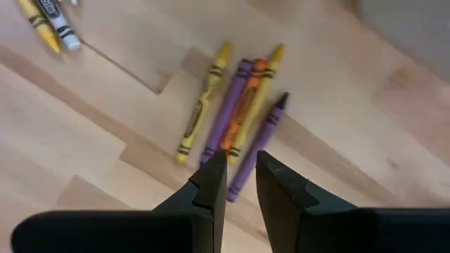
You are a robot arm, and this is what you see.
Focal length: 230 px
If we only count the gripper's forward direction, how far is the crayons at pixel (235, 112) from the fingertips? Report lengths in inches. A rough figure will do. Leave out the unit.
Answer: 2
